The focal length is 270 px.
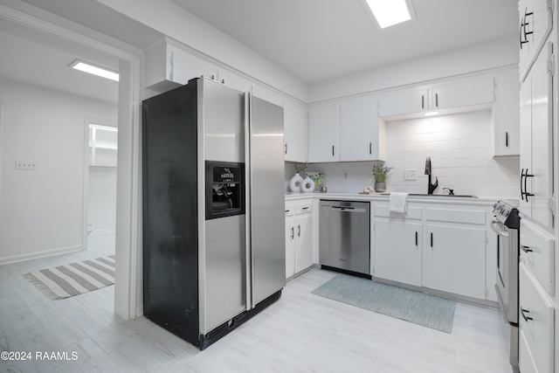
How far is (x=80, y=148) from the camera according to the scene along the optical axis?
426 cm

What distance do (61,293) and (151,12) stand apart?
2.76m

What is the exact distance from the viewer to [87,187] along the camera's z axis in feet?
14.2

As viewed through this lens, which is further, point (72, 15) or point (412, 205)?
point (412, 205)

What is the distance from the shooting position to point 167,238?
203 cm

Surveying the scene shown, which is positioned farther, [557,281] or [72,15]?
[72,15]

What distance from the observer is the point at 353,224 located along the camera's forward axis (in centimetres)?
315

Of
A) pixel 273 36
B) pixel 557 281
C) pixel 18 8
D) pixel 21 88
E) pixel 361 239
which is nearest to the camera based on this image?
pixel 557 281

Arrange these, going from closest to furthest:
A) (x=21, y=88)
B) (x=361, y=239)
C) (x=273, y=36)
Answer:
(x=273, y=36)
(x=361, y=239)
(x=21, y=88)

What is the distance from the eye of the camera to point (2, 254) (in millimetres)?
3566

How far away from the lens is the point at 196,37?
2.26m

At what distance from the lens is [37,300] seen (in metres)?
2.53

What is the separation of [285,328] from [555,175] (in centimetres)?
187

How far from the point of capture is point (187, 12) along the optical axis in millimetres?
2176

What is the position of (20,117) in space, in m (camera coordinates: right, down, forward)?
(-3.60, -0.96, 3.72)

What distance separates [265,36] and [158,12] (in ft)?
3.20

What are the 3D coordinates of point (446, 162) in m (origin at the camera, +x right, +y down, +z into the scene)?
(1.95, -0.27, 3.12)

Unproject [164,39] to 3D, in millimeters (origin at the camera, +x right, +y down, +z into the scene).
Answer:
(-885, -1130, 2061)

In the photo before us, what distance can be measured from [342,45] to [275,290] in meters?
2.51

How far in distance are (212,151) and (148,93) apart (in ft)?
3.16

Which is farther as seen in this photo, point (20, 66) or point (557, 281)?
point (20, 66)

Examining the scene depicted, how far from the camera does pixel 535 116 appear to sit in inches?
45.2

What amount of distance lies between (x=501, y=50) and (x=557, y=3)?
2.27 meters
